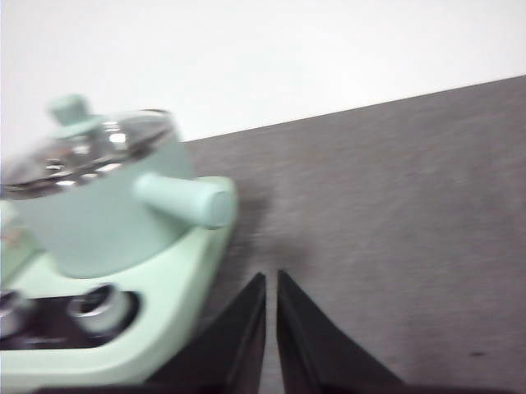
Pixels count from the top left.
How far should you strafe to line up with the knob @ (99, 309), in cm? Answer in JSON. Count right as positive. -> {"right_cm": -11.2}
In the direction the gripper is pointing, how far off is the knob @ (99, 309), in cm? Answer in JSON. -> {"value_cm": 9.7}
